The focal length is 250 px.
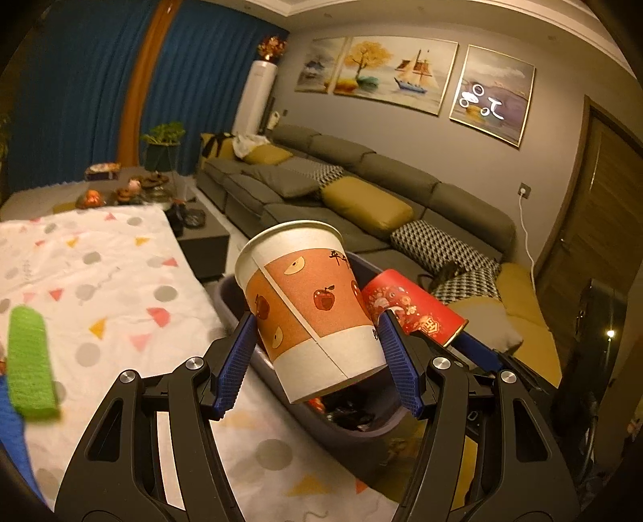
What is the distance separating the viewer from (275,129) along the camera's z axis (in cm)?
263.1

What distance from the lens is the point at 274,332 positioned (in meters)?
0.104

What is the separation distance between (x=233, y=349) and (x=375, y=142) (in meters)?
2.222

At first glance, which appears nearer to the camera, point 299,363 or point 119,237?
point 299,363

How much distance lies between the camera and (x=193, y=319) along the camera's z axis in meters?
0.252

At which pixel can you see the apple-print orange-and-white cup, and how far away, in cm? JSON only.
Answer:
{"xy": [309, 309], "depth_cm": 10.1}

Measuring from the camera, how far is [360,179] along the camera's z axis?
191.5cm

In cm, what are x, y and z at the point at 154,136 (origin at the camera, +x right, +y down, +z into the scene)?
(-87.2, -63.3, 96.8)

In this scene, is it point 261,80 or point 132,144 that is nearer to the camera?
point 132,144

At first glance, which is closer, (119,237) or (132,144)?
(119,237)

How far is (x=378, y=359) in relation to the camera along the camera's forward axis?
98 mm

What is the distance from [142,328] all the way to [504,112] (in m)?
2.142

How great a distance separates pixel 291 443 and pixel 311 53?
340.3 centimetres

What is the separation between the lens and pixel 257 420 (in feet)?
0.577

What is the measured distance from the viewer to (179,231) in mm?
826

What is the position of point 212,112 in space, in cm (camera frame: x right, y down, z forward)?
(-137.8, -186.2, 256.8)

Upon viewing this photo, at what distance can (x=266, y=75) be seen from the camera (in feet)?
7.987

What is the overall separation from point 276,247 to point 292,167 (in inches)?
80.52
